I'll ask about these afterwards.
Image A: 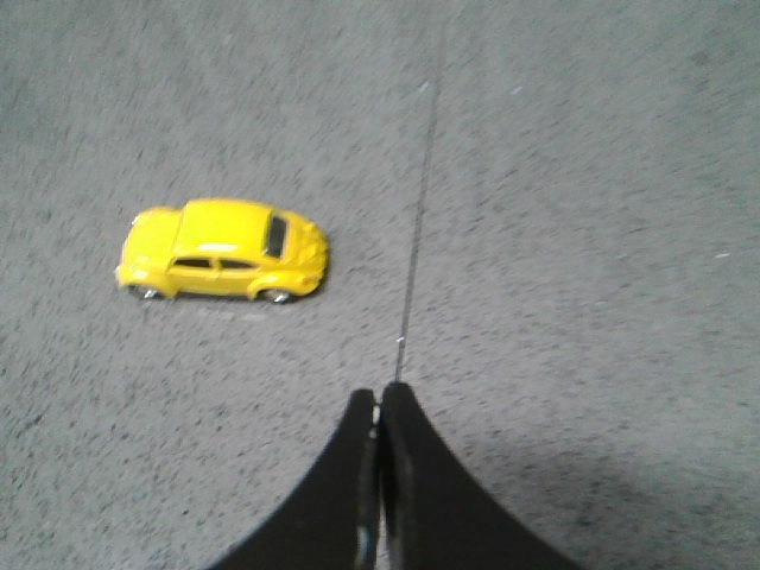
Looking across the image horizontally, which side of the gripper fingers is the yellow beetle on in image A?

left

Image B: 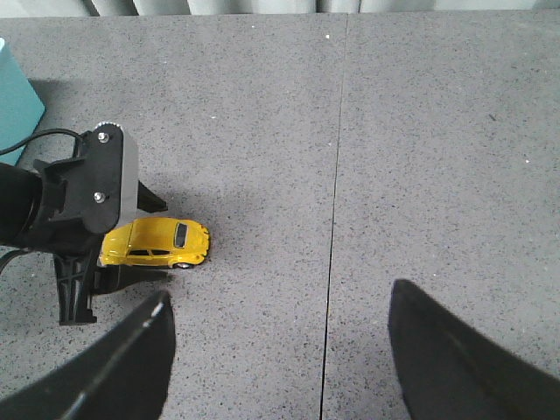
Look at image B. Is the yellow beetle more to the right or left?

left

